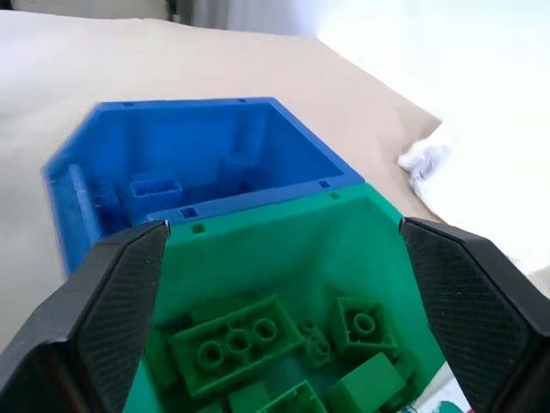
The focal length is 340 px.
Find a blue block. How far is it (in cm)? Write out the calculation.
Pixel: (176, 161)
Edges: (51, 199), (299, 121)
Apparent span = sqrt((299 - 51)^2 + (199 - 121)^2) = 260 px
Physical span ≈ 17.5 cm
Distance from the camera = focal length * physical span / apparent span = 340 * 17.5 / 260 = 22.9 cm
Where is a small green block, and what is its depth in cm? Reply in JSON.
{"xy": [247, 400], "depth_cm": 16.2}
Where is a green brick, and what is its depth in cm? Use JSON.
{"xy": [301, 399], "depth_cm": 15.8}
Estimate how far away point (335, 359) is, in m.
0.196
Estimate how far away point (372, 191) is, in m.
0.208
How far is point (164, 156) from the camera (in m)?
0.245
